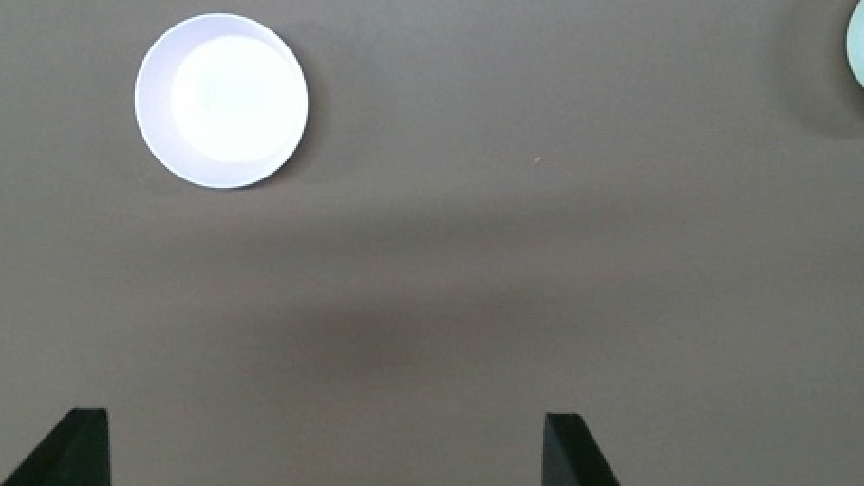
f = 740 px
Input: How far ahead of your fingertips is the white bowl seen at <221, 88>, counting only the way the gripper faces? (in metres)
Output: It's 0.380 m.
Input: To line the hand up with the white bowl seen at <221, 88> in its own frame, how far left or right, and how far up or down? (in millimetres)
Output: Move 103 mm to the left and 73 mm up.
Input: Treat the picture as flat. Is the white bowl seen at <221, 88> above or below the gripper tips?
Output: In the picture, the white bowl seen at <221, 88> is above the gripper tips.
